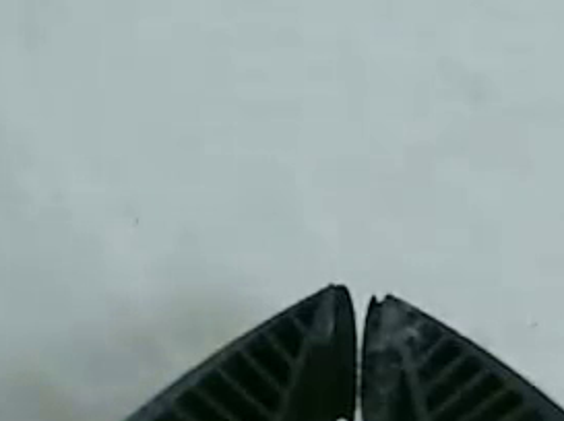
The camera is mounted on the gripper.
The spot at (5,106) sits 14.6 cm from the camera.
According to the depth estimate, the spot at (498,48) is 15.6 cm from the camera.
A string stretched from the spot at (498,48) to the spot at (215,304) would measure 6.4 cm.
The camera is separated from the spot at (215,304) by 14.9 cm.
